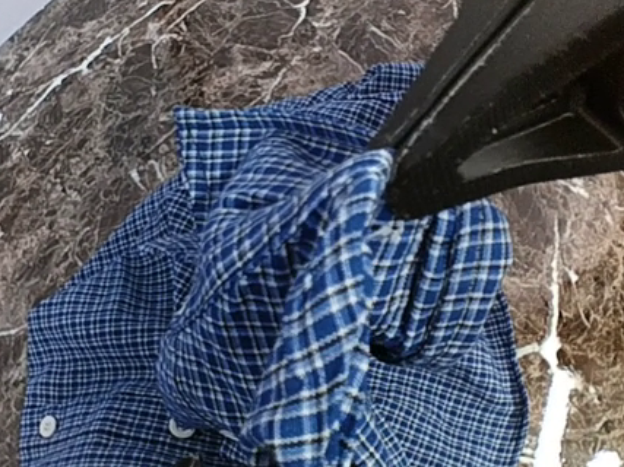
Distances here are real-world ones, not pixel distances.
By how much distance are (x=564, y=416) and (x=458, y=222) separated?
210mm

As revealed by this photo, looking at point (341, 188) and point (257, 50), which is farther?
point (257, 50)

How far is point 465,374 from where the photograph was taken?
25.8cm

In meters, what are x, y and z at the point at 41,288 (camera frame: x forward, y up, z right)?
(0.304, -0.039, -0.182)

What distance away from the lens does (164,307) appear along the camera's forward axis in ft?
0.896

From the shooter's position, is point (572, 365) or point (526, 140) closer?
point (526, 140)

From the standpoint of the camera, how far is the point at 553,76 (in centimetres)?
8.4

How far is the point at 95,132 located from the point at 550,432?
398mm

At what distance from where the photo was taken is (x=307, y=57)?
43.3 cm

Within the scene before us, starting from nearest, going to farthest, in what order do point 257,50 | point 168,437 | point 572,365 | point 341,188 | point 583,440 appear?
1. point 341,188
2. point 168,437
3. point 583,440
4. point 572,365
5. point 257,50

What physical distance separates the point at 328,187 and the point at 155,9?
48.4 centimetres

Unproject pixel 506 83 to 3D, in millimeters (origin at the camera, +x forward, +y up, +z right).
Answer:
(86, 27, 37)

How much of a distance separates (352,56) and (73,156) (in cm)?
25.8

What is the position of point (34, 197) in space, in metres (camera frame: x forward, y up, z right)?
(0.346, 0.027, -0.214)

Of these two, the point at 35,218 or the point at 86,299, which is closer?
the point at 86,299

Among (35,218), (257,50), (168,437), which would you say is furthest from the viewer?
(257,50)

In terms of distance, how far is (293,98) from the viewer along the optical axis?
1.319 feet

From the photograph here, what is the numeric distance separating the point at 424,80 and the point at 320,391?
0.063 metres

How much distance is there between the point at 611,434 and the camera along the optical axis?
0.829 feet

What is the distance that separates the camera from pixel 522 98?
3.47 inches

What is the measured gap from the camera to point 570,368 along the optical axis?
27.7cm

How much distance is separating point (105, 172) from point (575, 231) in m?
0.352

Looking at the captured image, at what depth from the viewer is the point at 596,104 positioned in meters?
0.108
